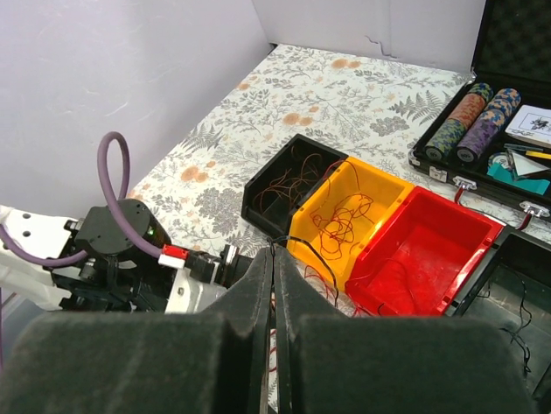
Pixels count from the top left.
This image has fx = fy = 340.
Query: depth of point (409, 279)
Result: Roughly 49.0 cm from the viewpoint.
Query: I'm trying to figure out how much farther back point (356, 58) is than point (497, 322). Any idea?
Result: 41.1 cm.
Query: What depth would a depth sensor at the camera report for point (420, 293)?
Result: The camera is 47.5 cm from point (420, 293).
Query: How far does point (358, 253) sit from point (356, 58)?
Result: Just about 57.3 cm.
